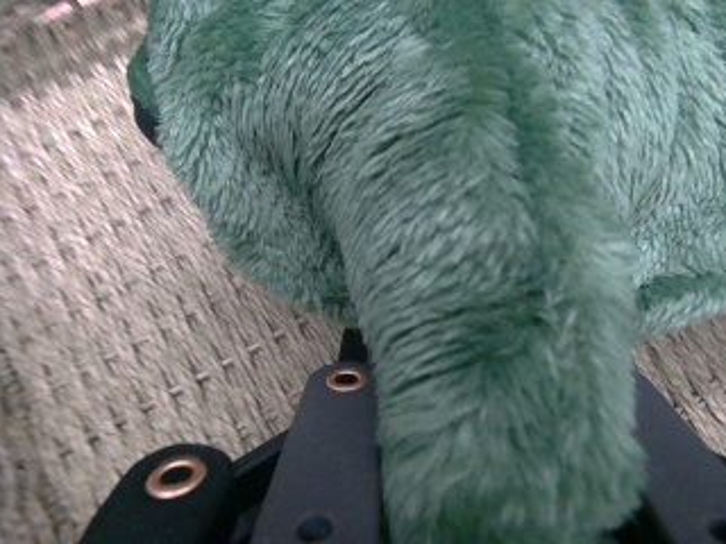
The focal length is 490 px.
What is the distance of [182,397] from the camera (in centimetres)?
18.6

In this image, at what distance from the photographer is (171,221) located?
0.209m

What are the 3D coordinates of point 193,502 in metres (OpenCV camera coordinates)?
(-0.021, 0.029, 0.063)

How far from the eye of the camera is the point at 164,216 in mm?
210

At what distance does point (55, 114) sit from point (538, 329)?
0.245 metres

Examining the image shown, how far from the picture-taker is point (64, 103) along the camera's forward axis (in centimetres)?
23.1

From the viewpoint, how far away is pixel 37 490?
7.07 inches

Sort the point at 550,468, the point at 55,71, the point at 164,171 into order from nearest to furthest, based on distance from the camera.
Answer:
the point at 550,468
the point at 164,171
the point at 55,71

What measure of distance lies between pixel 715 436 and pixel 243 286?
184mm

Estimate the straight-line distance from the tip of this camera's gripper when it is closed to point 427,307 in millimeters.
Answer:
52

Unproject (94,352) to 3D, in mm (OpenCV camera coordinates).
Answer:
(-101, 30, 195)

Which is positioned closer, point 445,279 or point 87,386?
point 445,279

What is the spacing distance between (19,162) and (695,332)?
11.25 inches

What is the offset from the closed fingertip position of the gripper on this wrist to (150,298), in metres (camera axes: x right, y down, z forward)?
(-0.102, 0.003, 0.087)

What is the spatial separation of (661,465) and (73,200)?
0.228 metres

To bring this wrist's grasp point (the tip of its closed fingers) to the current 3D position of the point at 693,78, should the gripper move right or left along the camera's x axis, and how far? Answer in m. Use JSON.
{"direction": "right", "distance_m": 0.033}

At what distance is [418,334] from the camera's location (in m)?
0.062

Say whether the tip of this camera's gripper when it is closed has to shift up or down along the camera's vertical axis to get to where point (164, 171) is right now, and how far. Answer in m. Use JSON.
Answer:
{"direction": "up", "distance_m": 0.050}

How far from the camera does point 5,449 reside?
18.2 centimetres

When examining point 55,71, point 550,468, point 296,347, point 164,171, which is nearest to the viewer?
point 550,468

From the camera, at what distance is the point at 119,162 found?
0.720 feet

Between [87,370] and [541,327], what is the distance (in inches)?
7.33

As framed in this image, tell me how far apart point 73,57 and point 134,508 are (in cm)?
24.1

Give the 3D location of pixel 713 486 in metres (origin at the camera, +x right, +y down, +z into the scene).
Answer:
(0.043, 0.026, 0.057)

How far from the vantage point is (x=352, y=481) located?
62mm

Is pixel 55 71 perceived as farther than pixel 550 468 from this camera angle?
Yes

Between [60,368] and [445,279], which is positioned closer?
[445,279]
